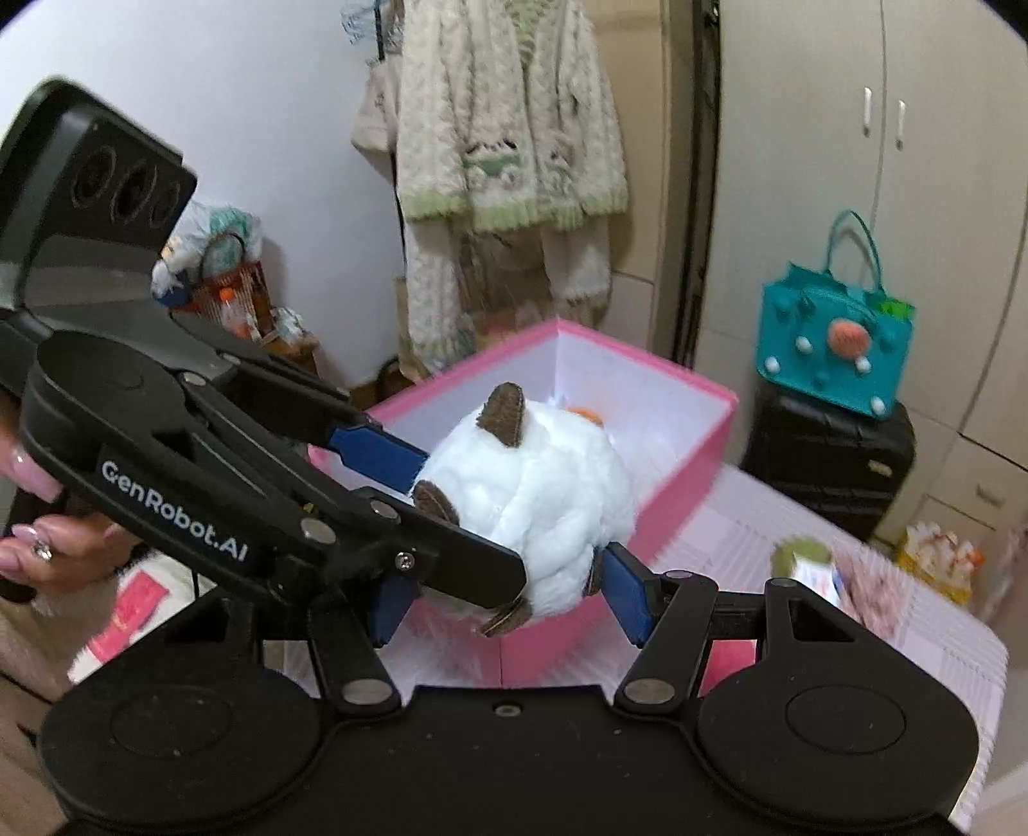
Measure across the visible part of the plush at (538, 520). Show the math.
Physical span ≈ 6.9 cm
Opposite edges: (480, 407), (580, 600)
Span in pixels = √((580 - 480)² + (600 - 407)²) = 217 px
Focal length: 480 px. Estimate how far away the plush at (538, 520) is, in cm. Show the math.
Distance from the camera = focal length × physical span / span in pixels = 480 × 6.9 / 217 = 15.3 cm
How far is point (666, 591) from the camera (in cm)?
10.8
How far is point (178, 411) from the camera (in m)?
0.08
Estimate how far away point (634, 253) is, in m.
1.15
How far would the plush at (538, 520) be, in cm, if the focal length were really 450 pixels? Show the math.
Distance from the camera = focal length × physical span / span in pixels = 450 × 6.9 / 217 = 14.3 cm
